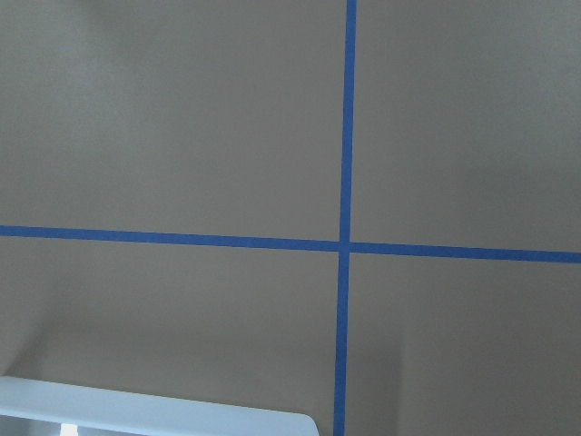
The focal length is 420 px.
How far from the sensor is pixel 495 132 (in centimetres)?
40.6

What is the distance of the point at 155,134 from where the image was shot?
421mm

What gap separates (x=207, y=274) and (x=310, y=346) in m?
0.117

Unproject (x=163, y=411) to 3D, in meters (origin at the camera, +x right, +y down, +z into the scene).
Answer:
(-0.103, 0.155, 0.343)

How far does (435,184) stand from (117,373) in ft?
1.143

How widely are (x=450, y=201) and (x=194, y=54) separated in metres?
0.292

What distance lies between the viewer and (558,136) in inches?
15.86

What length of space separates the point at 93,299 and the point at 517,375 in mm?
399

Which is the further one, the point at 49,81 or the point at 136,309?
the point at 49,81

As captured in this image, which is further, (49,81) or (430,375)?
(49,81)

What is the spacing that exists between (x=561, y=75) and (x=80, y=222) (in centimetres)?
49.2

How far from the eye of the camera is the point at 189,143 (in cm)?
41.8

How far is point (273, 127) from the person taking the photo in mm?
416

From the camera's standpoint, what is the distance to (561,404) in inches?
14.71

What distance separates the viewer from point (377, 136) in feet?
1.347

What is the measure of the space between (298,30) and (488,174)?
0.772 ft

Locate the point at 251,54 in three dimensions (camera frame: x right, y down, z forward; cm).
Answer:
(-3.9, -16.8, 42.6)

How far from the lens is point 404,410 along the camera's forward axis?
379mm

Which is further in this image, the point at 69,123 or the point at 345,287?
the point at 69,123

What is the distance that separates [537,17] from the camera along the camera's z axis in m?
0.418

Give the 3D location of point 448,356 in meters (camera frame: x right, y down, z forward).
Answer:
(0.143, 0.123, 0.383)
